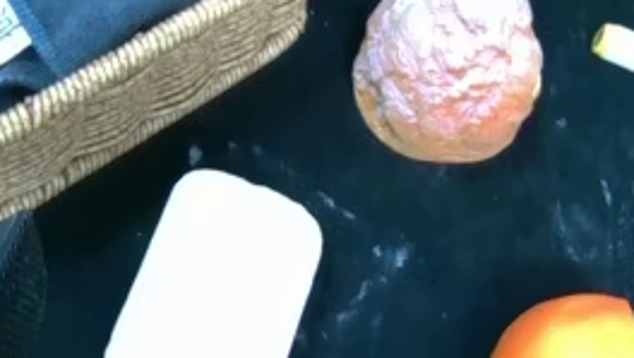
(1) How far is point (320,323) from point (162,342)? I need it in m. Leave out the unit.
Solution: 0.065
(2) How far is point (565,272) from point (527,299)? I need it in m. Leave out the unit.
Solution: 0.022
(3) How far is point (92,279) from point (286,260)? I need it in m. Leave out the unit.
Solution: 0.073
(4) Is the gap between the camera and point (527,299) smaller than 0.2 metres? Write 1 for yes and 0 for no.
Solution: 0
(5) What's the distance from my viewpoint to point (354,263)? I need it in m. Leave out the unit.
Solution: 0.306
